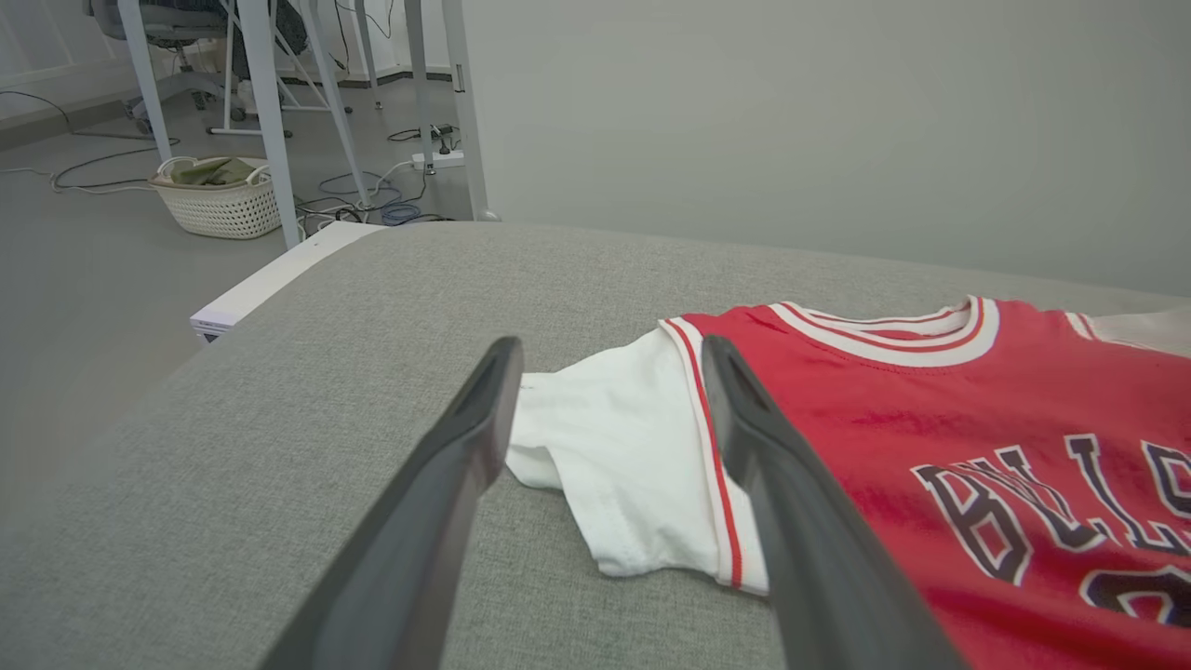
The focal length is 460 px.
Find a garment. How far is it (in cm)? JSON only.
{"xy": [990, 412], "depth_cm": 22.8}
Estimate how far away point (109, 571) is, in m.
0.18
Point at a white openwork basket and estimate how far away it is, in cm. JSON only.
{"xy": [229, 210], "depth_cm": 110.7}
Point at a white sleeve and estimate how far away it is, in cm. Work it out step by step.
Location: (606, 434)
Edges: (523, 483), (698, 450)
Apparent size = √((698 − 523)² + (483 − 450)²) = 178 px
Actual size ≈ 8.5 cm
Depth = focal length × actual size ÷ apparent size = 460 × 8.5 ÷ 178 = 22.0 cm
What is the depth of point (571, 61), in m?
0.58
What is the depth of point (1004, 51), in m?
0.46
